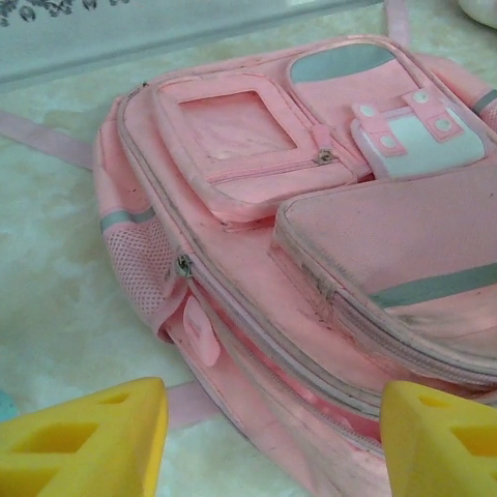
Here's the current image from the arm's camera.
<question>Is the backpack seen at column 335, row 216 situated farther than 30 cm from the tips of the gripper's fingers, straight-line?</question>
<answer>no</answer>
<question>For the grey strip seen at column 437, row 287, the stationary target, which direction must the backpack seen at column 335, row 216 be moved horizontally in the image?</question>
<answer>right</answer>
